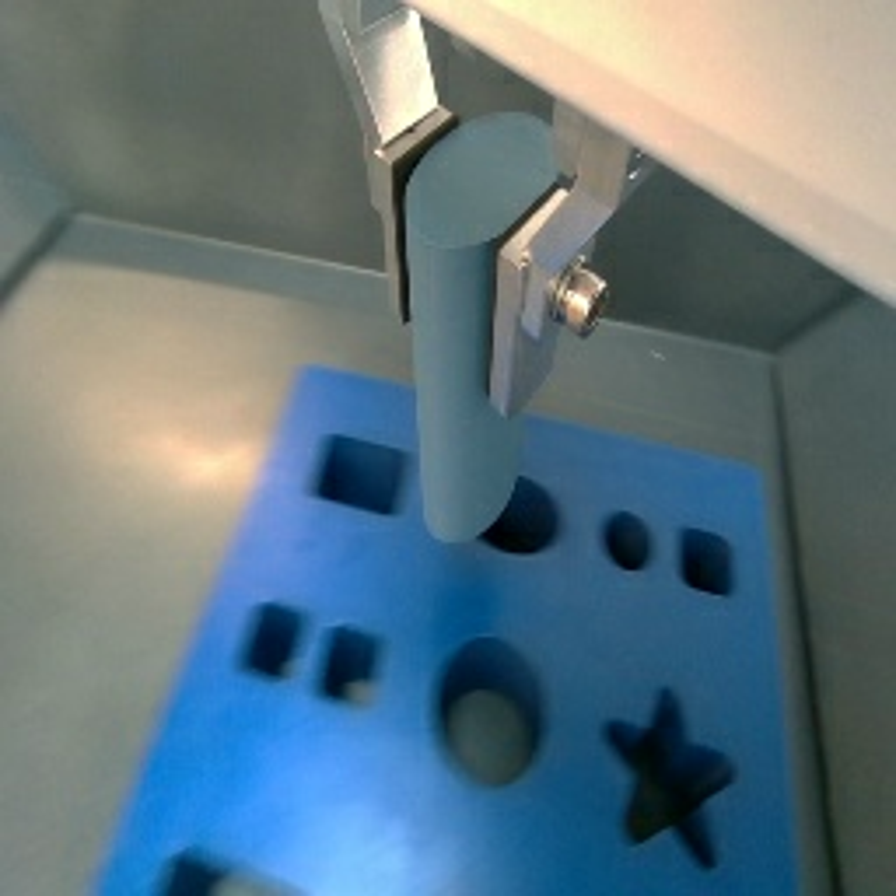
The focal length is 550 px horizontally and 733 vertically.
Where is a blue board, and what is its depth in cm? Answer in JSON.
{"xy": [621, 603], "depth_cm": 22.6}
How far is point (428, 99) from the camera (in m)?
0.129
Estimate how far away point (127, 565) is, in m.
0.295
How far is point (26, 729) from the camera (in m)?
0.256
